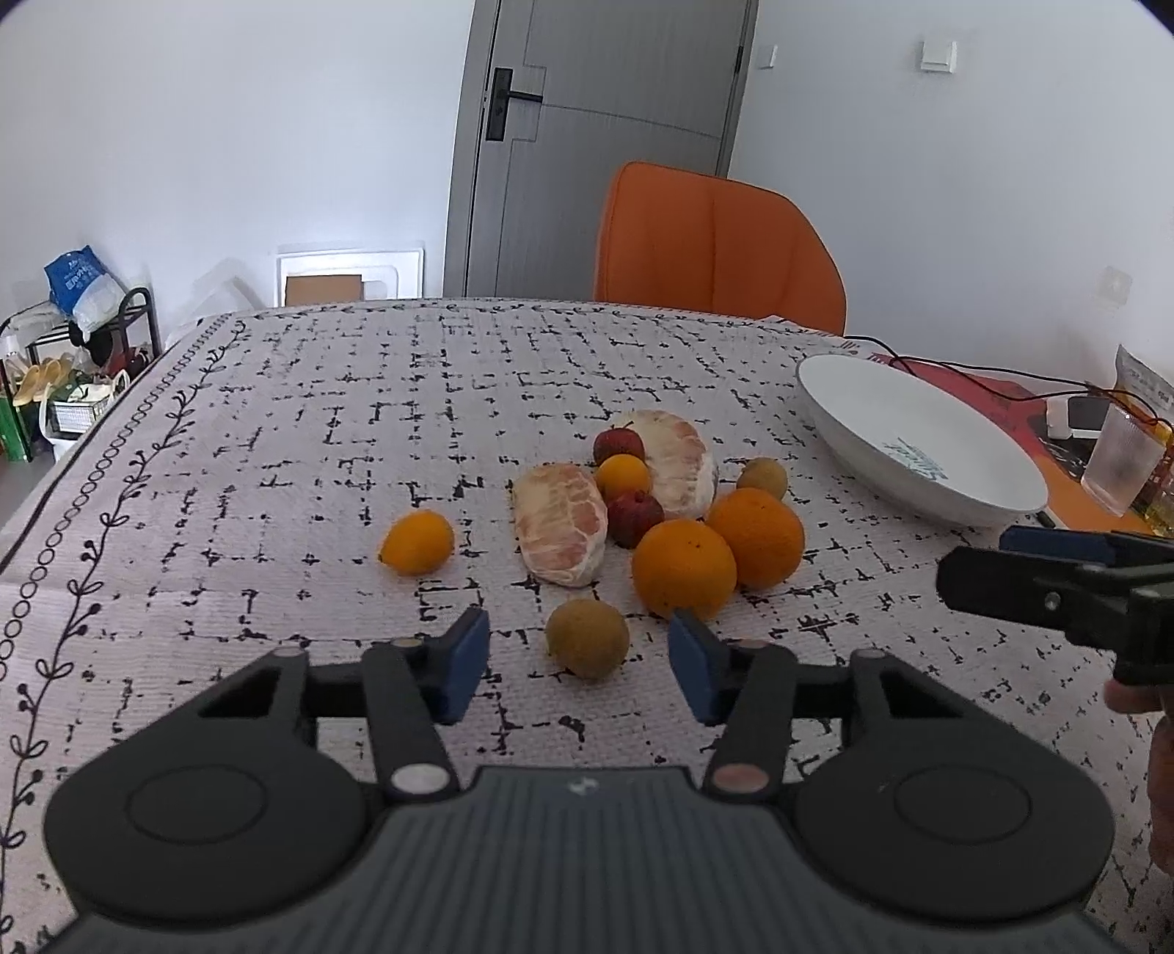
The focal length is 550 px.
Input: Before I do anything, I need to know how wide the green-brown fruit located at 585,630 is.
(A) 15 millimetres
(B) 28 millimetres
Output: B
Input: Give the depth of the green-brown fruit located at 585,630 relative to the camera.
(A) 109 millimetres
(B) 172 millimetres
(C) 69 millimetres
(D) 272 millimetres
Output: B
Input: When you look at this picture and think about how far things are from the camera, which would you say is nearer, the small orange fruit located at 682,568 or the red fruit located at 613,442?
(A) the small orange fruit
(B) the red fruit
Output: A
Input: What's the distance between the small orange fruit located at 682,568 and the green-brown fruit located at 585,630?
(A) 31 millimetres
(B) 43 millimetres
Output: B
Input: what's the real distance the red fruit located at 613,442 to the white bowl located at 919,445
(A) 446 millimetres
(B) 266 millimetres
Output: B
